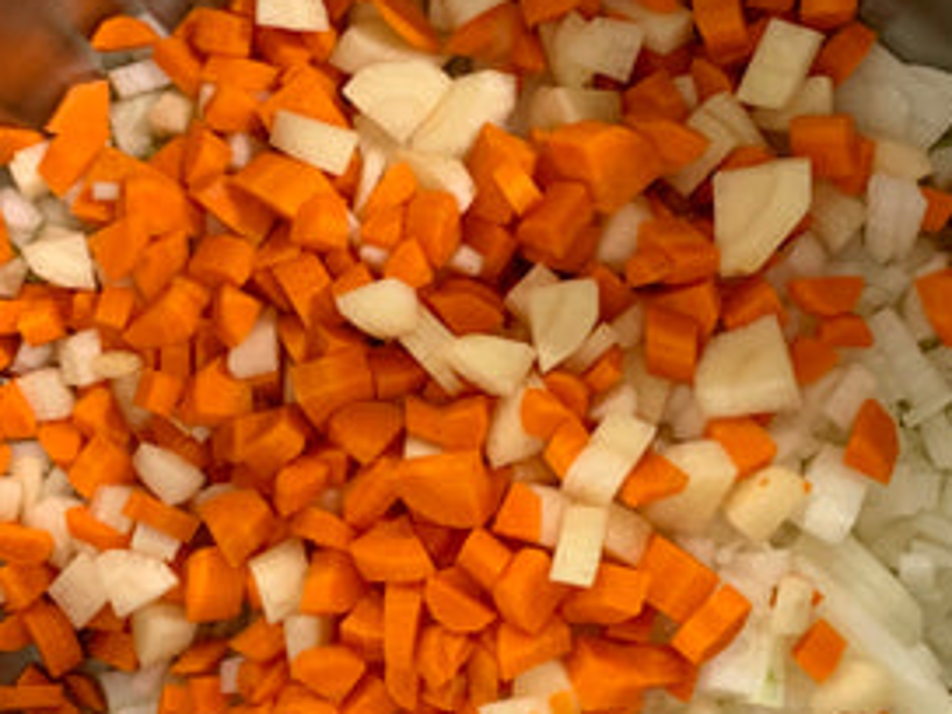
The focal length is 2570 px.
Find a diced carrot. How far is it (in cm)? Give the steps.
Pixel: (400, 642)
Opposite edges: (400, 586), (400, 705)
Span in the image = 705 - 586 = 119 px
True span ≈ 2.4 cm
Depth = focal length · true span / span in the image = 2570 · 2.4 / 119 = 51.8 cm
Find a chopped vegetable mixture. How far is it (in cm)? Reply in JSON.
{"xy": [523, 456], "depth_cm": 51.8}
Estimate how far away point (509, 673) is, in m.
0.52
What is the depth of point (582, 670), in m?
0.52
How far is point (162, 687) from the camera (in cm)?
54.4
